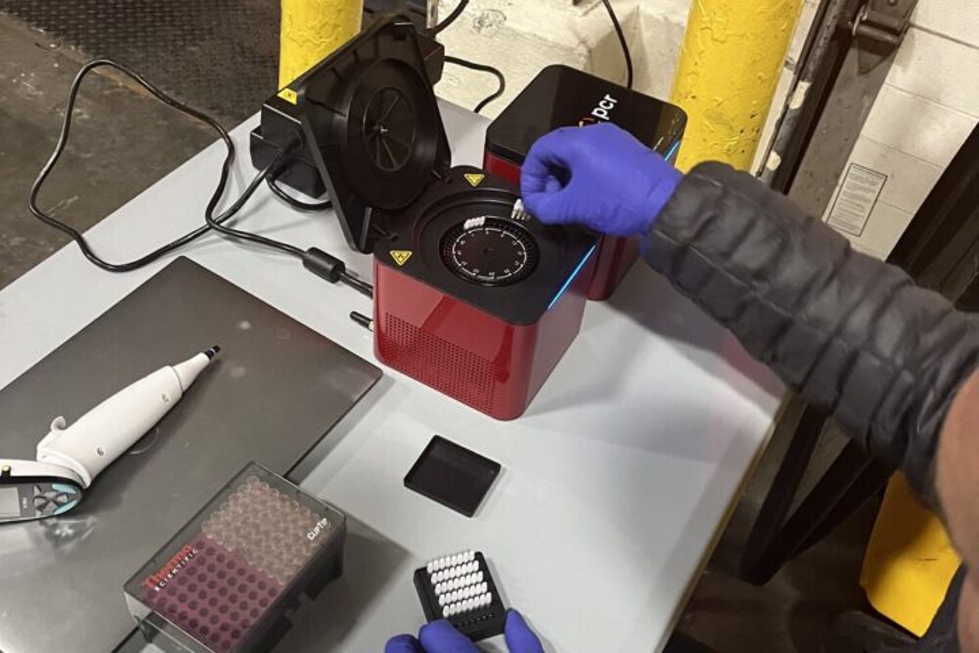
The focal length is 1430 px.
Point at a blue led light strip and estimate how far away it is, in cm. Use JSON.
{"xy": [571, 276], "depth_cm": 113.6}
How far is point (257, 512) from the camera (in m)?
1.016
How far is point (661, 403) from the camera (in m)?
1.208
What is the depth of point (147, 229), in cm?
127.9
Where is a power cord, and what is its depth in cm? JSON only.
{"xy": [212, 222], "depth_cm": 128.1}
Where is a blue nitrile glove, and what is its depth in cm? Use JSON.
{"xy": [596, 180], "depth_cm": 111.9}
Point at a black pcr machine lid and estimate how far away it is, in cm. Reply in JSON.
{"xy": [374, 125], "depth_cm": 115.9}
